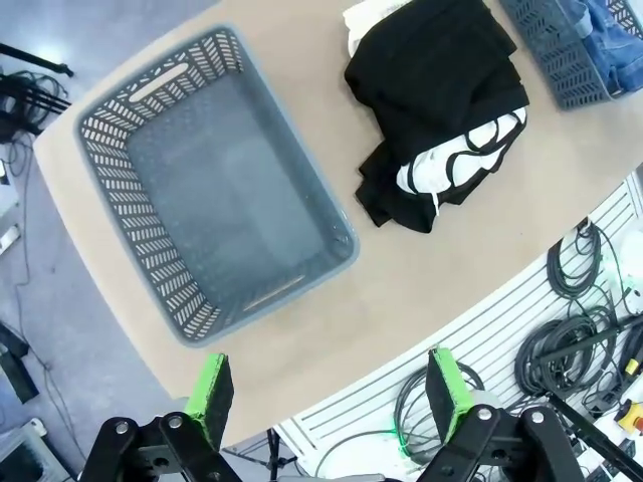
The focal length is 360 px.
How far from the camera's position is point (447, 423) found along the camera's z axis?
10.3 cm

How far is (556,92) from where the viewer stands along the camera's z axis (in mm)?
482

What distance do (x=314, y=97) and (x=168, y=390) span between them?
48.5 cm

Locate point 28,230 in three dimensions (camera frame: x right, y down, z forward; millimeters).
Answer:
(-1313, -60, 1274)

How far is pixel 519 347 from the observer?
2.237ft

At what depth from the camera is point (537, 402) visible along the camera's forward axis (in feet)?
2.20

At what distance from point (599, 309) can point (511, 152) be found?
0.51 m

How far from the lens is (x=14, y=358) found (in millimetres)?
1274

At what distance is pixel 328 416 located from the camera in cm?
66.7

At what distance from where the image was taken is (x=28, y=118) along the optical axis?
123.2cm

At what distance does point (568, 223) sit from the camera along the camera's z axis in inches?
20.15

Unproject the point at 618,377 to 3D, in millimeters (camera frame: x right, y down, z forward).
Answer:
(813, 362, 695)

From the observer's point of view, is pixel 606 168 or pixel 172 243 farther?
pixel 606 168

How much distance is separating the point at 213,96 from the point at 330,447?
0.68 m

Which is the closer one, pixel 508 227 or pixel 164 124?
pixel 164 124

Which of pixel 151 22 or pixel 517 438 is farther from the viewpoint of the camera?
pixel 151 22

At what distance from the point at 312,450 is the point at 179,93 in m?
0.69

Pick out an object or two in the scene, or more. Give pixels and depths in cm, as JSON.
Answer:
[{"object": "empty basket", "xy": [112, 201], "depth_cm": 36.1}]
